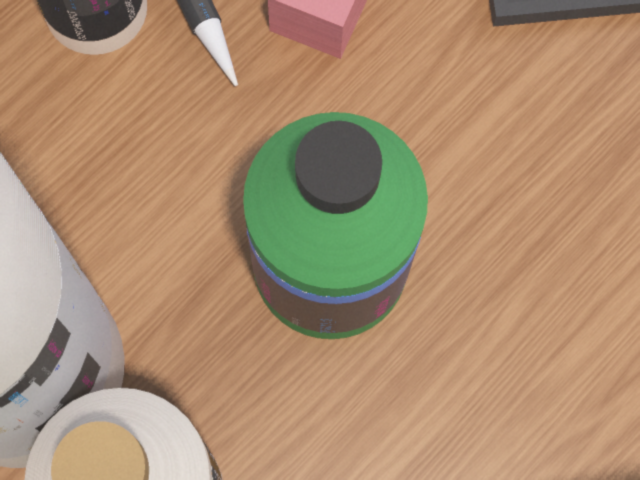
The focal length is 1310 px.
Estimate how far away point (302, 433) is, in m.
0.568
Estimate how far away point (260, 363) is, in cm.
57.6
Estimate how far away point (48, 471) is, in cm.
44.6
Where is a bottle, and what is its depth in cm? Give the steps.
Pixel: (333, 222)
Edge pixels: (248, 236), (426, 213)
Span in pixels = √((426 - 248)² + (236 - 213)²) = 179 px
Actual span ≈ 6.7 cm
Distance = focal length × actual span / span in pixels = 1310 × 6.7 / 179 = 49.0 cm
